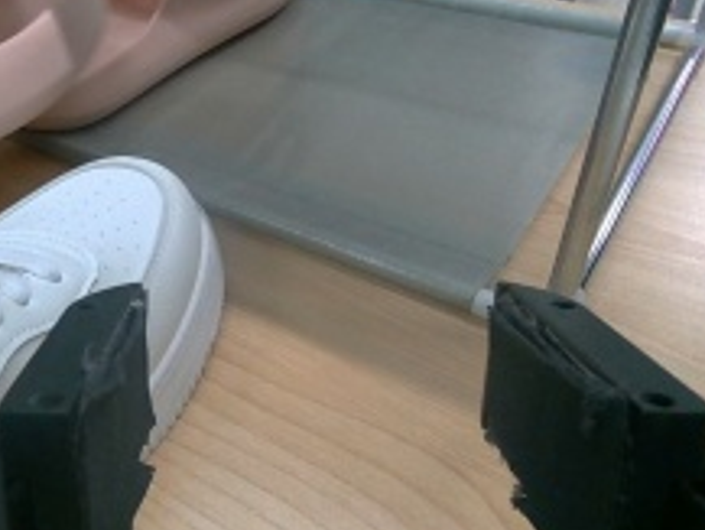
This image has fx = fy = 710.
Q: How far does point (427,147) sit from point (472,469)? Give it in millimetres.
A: 183
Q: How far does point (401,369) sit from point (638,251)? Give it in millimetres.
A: 120
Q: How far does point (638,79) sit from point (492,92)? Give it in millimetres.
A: 209
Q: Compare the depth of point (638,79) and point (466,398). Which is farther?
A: point (466,398)
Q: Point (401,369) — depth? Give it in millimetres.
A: 268
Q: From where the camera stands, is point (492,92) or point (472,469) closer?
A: point (472,469)
